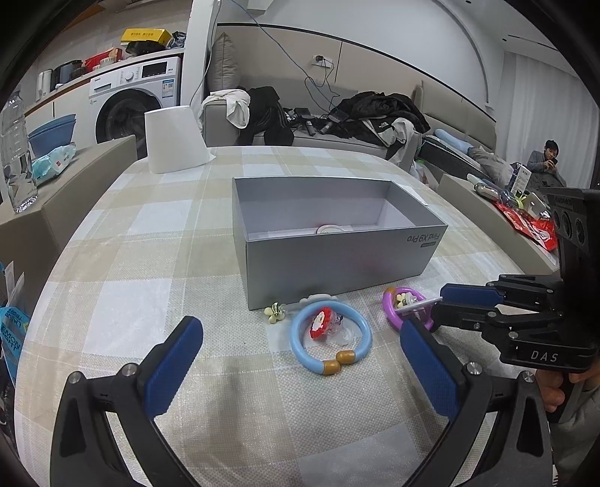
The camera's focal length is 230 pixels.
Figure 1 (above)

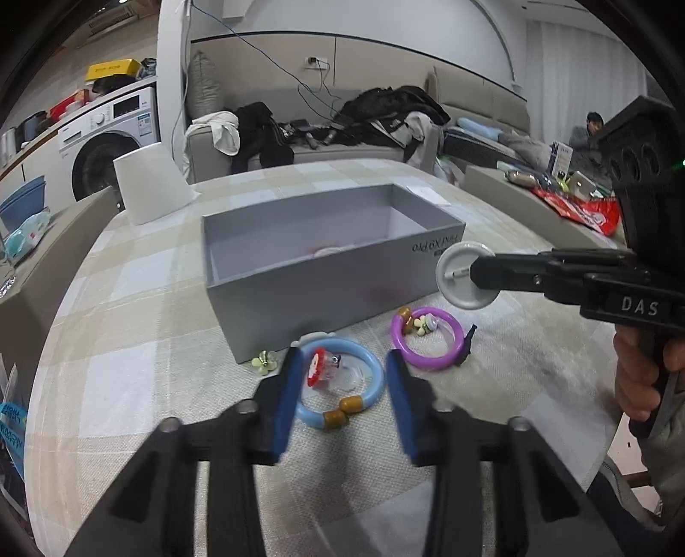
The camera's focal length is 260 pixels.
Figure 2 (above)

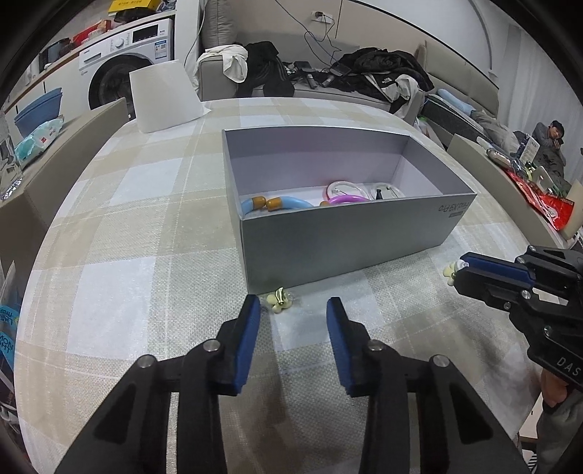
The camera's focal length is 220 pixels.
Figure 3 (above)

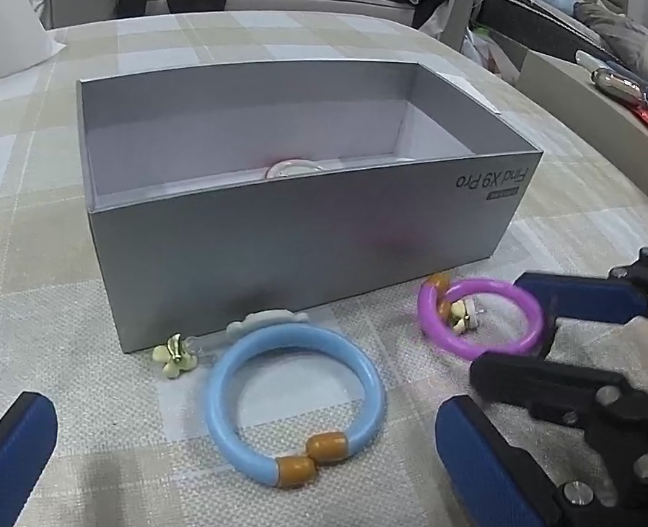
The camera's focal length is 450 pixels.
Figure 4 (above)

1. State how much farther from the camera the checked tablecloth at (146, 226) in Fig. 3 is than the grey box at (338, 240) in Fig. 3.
~4.3 centimetres.
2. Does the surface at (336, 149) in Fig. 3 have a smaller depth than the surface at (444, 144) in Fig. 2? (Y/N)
Y.
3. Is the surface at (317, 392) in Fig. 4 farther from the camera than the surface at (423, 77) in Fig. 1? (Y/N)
N.
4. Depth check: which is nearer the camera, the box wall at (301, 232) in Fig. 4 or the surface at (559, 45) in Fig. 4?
The box wall at (301, 232) in Fig. 4.
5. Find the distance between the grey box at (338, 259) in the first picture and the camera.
~15.9 centimetres.
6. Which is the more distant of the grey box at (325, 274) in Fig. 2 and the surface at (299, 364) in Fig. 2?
The grey box at (325, 274) in Fig. 2.
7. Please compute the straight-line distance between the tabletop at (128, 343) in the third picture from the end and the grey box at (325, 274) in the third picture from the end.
~16.9 centimetres.
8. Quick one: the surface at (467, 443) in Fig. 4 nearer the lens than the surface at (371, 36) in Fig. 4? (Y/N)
Y.
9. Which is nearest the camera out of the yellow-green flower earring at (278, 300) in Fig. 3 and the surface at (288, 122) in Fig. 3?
The yellow-green flower earring at (278, 300) in Fig. 3.
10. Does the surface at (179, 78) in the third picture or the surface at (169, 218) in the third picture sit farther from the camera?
The surface at (179, 78) in the third picture.
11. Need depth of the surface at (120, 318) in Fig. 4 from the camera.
~12.8 centimetres.
